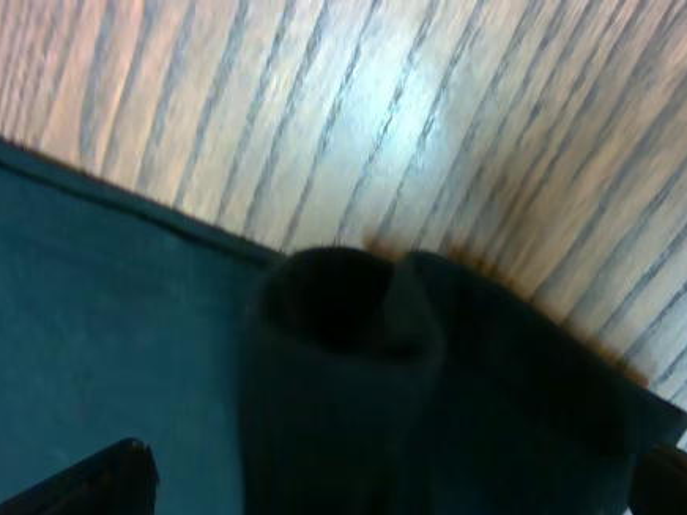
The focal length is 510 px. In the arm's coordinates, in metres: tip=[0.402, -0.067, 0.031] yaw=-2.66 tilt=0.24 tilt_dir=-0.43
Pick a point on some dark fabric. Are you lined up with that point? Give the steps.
Dark fabric: pixel (445, 432)
Going straight down, the gripper lands at: (410, 399)
Offset right in the picture: about 0.008 m
Offset up in the picture: about -0.012 m
Picture right, in the arm's axes = (cos(yaw), sin(yaw)) = (cos(-2.66), sin(-2.66)) = (-0.886, -0.463)
Picture up, in the arm's axes = (-sin(yaw), cos(yaw)) = (0.463, -0.886)
Move = offset right * picture right + offset up * picture up = 0.008 * (-0.886, -0.463) + (-0.012) * (0.463, -0.886) = (-0.013, 0.007) m
Target = tip + move = (0.402, -0.067) + (-0.013, 0.007) = (0.389, -0.060) m
Length of the move = sqrt((-0.013)^2 + 0.007^2) = 0.015 m
Lined up (within 0.02 m)? 0.015 < 0.02, so yes
